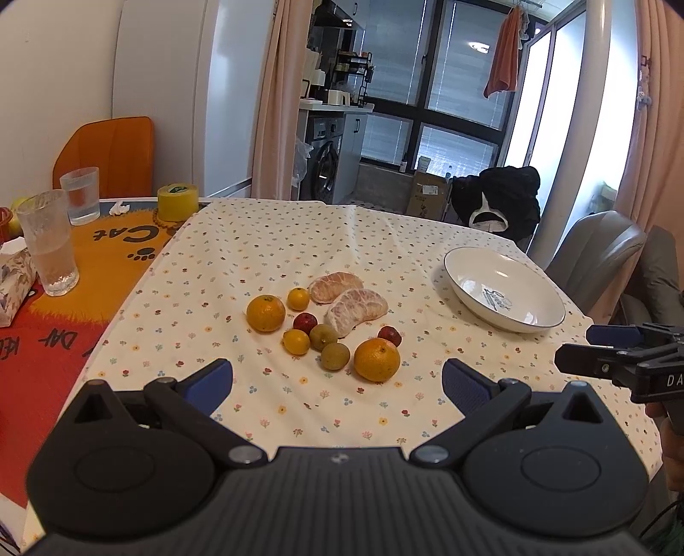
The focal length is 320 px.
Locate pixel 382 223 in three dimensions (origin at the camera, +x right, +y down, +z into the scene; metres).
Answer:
(0.085, -0.124, 0.615)

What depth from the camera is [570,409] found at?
7.0cm

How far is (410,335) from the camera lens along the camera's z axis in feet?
1.144

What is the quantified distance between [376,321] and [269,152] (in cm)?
111.8

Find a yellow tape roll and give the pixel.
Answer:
[178, 202]

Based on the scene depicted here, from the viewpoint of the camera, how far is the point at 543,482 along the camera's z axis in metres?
0.043

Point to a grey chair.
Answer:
(597, 252)

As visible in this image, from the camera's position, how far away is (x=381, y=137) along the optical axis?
9.060 feet

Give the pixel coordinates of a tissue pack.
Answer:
(13, 281)

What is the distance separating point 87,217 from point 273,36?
1.020 meters

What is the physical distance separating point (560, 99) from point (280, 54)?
59.11 inches

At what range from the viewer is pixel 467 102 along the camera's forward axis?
7.609 ft

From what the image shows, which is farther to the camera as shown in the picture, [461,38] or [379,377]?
[461,38]

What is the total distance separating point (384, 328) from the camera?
1.069 ft

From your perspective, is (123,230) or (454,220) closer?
(123,230)

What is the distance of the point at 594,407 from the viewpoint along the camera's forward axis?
0.063 m

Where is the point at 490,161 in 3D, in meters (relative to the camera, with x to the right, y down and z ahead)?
(1.380, -1.135, 2.513)

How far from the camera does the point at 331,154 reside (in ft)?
6.589

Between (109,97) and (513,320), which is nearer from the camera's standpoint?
(513,320)

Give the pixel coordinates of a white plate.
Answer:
[505, 296]

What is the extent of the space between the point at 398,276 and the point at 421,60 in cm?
279.0
